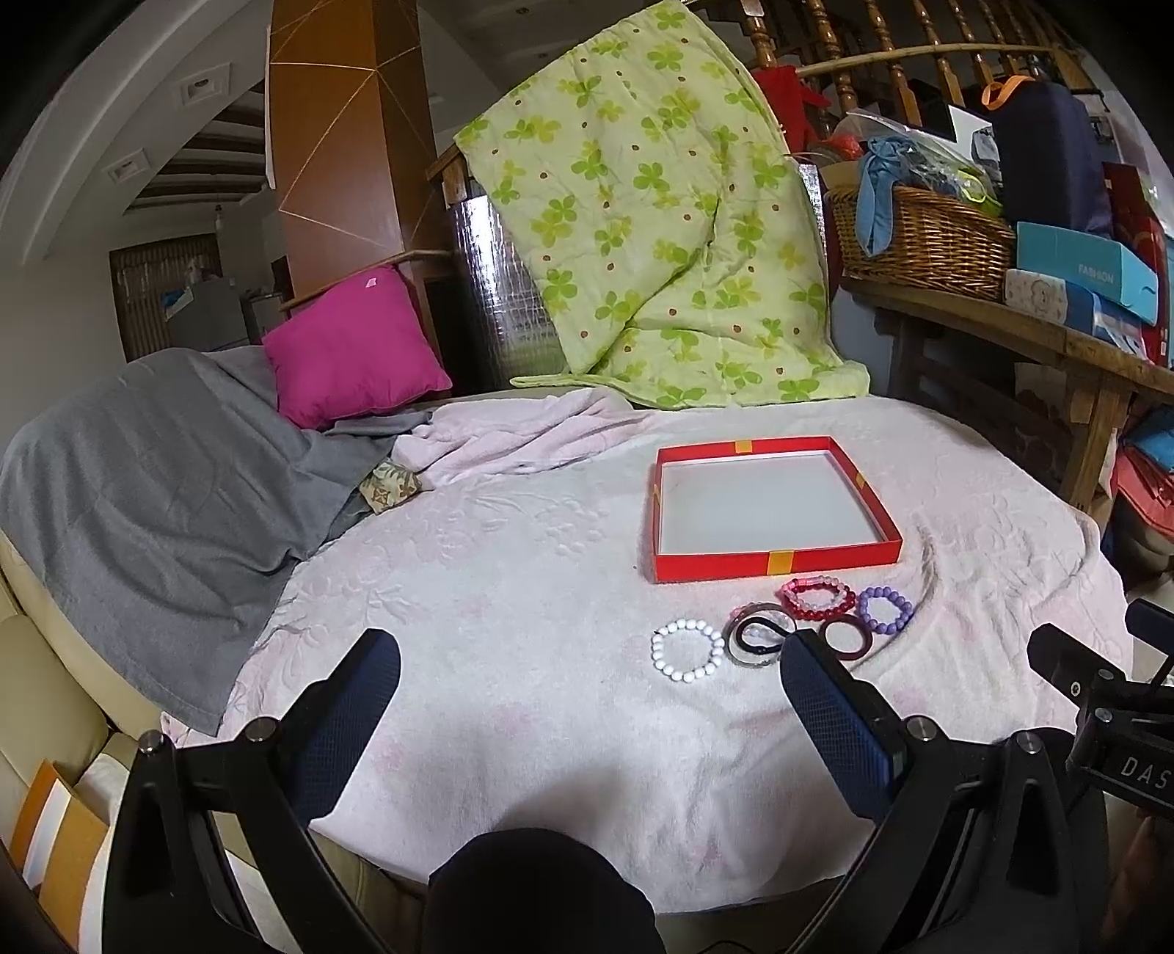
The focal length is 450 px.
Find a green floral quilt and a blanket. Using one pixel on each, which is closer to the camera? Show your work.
Green floral quilt: pixel (642, 180), depth ≈ 89.6 cm
Blanket: pixel (511, 435), depth ≈ 79.0 cm
Depths: 79.0 < 89.6
Closer to the camera: blanket
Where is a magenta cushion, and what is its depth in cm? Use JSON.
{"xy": [352, 352], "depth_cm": 83.2}
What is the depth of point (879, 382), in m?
1.15
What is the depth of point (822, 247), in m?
0.93
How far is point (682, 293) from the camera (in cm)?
102.6
